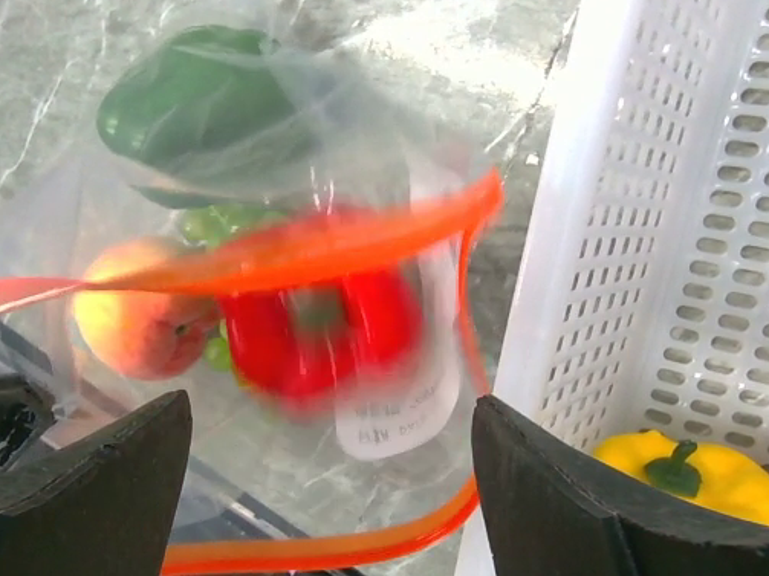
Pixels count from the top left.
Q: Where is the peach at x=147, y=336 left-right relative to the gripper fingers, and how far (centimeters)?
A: 10.2cm left or so.
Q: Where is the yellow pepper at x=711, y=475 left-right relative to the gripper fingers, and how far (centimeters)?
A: 14.4cm right or so.
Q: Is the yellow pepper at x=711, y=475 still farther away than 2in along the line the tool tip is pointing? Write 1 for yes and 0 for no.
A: 0
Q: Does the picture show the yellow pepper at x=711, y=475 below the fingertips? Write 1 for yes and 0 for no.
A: 1.
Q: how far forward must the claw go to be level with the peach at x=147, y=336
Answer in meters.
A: 0.120m.
